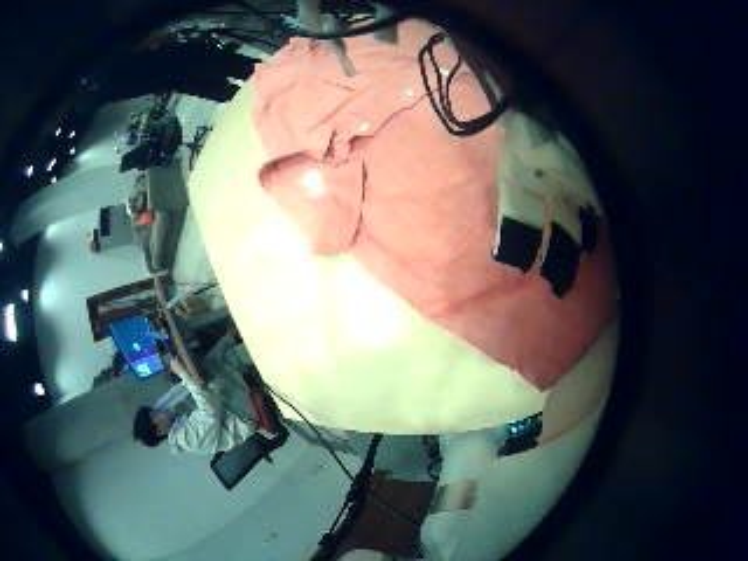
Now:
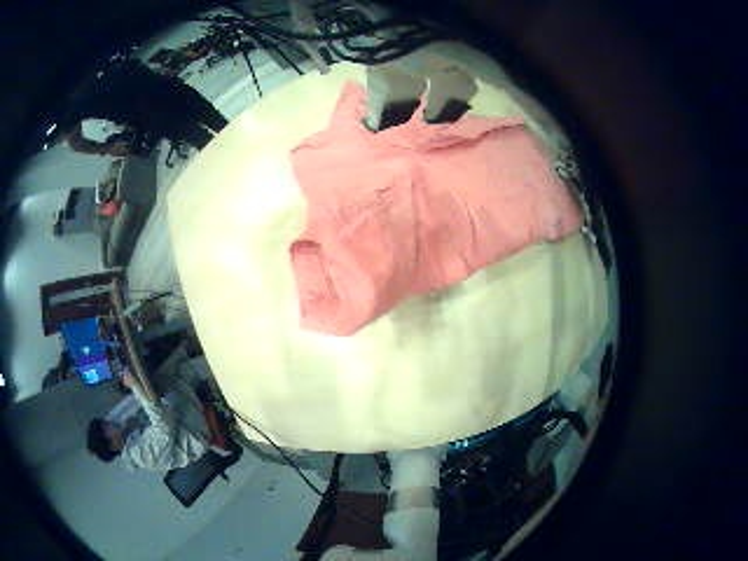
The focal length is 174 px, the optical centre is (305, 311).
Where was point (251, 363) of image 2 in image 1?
[280, 331]
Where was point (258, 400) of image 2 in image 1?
[295, 376]
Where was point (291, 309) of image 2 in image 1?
[314, 259]
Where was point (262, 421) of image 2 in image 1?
[299, 399]
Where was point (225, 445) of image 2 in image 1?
[272, 428]
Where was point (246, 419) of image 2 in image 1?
[282, 396]
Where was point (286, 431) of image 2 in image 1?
[322, 409]
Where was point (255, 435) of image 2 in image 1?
[291, 414]
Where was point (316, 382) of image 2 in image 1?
[351, 346]
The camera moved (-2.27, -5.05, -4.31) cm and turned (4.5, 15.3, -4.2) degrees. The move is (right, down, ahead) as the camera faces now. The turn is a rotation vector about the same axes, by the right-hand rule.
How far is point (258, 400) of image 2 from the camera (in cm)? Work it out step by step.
Same point in image 1: (295, 376)
Lens distortion: too large to triangulate
Estimated depth ~ 35.9 cm
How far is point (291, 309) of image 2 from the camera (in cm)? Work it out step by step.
Same point in image 1: (314, 259)
Lens distortion: small
Corrected for the turn = (314, 259) rotated by (-4.5, -15.3, 4.2) degrees = (271, 272)
Disparity in y = 272 - 309 = -37 px
Pixels from centre = 272 - 311 = -39 px
Depth = (focal length * move down - pixels from centre * move ahead) / disparity = (174 * (-5.05) - (-39) * (-4.31)) / (-37) = (-878.7 - 168.09) / (-37) = -1046.79 / (-37) = 28.3 cm
